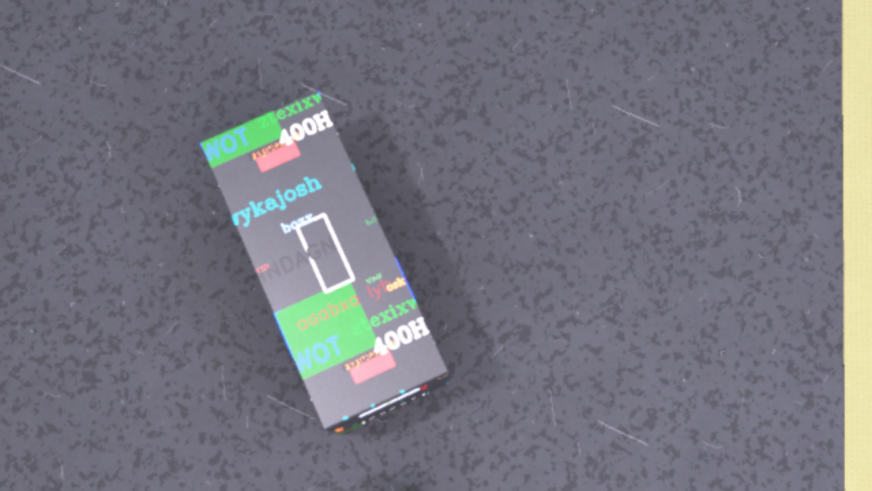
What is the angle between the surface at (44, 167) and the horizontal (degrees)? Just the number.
0

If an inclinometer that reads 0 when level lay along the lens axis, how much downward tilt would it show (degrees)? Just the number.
78

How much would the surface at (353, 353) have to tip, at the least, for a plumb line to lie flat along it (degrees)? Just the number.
90

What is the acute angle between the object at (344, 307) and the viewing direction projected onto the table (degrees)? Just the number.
21

